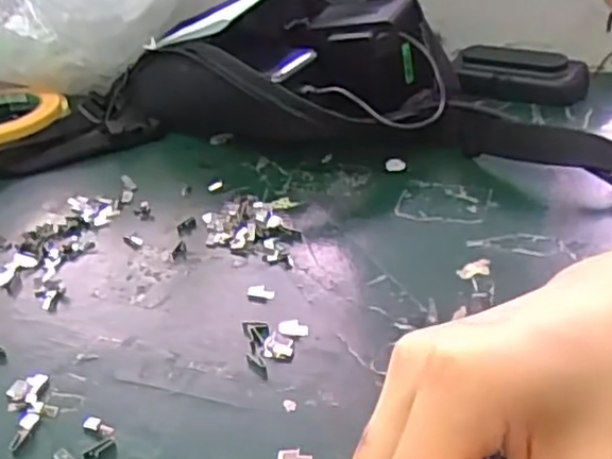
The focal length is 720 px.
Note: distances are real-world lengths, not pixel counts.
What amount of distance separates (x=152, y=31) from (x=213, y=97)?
0.138m

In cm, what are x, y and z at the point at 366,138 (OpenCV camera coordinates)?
(4.3, -6.4, 51.4)

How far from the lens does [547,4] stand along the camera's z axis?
58.8 cm

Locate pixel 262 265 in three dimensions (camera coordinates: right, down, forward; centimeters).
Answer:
(-2.5, 2.1, 42.0)

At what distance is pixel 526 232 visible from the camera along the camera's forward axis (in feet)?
1.386

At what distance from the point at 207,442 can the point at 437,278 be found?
6.05 inches

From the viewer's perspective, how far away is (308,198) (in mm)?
479

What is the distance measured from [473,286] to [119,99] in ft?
1.201

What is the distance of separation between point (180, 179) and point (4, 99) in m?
0.240

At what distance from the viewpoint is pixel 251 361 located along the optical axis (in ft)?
1.150

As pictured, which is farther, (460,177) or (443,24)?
(443,24)

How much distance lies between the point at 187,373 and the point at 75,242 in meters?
0.155

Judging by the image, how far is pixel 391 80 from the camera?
54.1 cm

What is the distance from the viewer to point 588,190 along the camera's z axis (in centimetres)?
44.8

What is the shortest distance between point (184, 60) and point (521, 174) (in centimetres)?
26.1

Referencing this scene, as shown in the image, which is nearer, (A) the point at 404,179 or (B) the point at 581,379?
(B) the point at 581,379

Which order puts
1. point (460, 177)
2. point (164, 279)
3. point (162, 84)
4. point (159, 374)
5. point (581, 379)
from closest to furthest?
point (581, 379), point (159, 374), point (164, 279), point (460, 177), point (162, 84)

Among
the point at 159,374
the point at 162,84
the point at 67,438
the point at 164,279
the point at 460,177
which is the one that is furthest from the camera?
the point at 162,84

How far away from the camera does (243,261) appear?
0.424 meters

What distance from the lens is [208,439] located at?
312mm

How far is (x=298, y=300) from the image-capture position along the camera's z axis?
1.273 feet

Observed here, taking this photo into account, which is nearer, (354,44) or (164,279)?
(164,279)

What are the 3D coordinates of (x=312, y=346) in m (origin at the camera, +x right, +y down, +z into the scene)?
(0.003, 0.059, 0.357)
